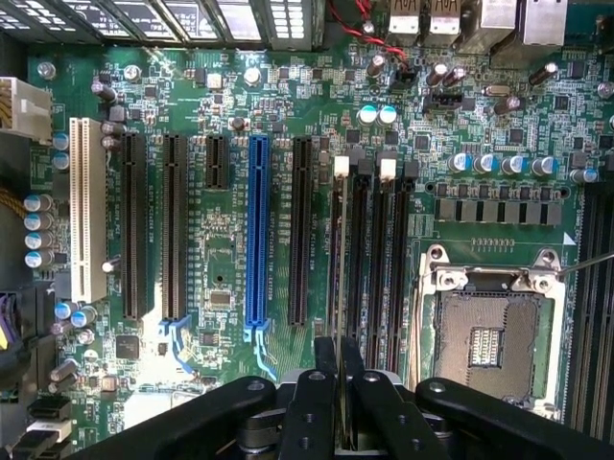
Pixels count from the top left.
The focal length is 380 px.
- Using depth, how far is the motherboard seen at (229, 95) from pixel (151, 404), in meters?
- 0.161m
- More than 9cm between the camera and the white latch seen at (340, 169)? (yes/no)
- yes
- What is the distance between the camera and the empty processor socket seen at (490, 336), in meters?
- 0.190m
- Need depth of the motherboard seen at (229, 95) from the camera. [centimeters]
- 18.4cm
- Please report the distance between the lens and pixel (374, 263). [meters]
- 0.186m
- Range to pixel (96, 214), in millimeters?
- 178mm
